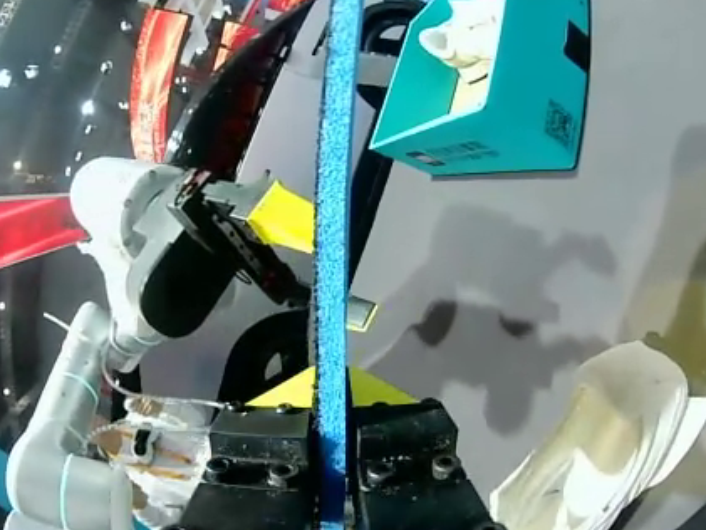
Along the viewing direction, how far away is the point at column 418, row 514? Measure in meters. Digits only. 0.060
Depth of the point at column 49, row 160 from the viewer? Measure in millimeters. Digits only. 4150
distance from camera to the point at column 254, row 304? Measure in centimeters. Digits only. 257.2
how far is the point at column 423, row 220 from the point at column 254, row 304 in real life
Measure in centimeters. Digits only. 212.9
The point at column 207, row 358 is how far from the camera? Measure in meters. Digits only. 2.558
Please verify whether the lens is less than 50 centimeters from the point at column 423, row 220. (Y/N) N.
